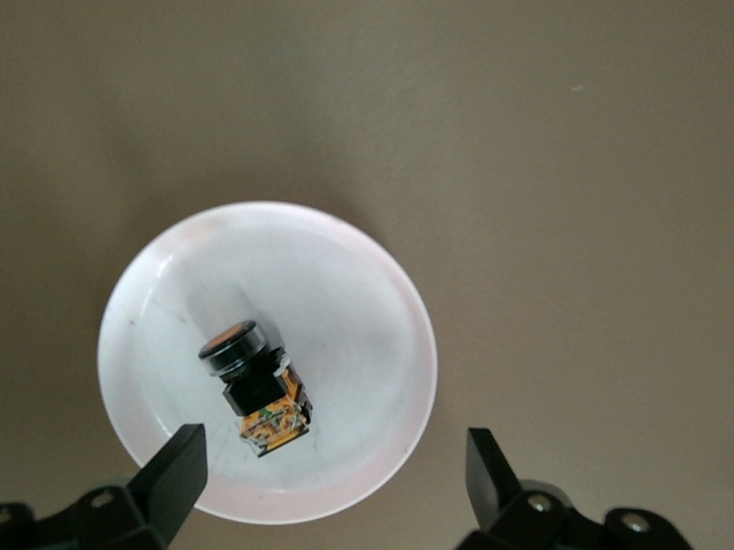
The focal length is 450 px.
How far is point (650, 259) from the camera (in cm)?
25.8
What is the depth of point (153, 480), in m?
0.115
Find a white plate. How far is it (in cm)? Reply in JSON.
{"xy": [289, 268], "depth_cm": 24.7}
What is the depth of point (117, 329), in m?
0.240
